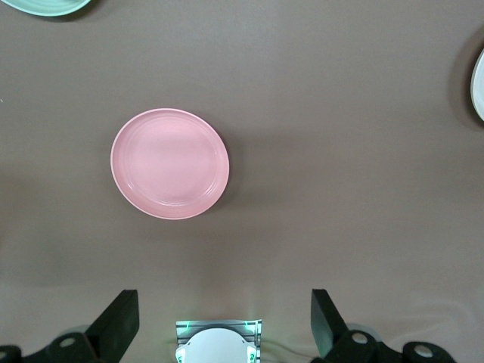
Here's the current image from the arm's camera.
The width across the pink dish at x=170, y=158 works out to 0.196 m.
